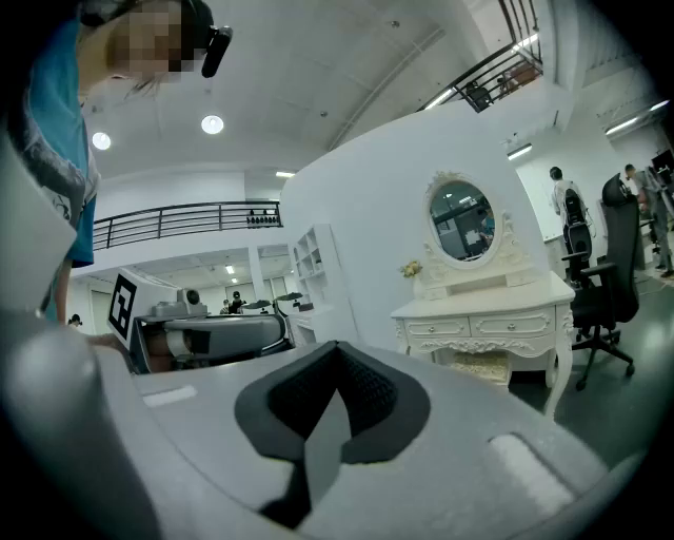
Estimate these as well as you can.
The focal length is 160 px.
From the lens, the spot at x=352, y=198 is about 175.7 centimetres away.
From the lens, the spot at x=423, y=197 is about 105.8 centimetres away.
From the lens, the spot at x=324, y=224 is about 219.5 centimetres away.
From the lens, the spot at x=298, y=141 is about 433.8 centimetres away.
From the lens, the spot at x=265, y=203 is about 388.4 centimetres away.
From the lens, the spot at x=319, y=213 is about 236.1 centimetres away.
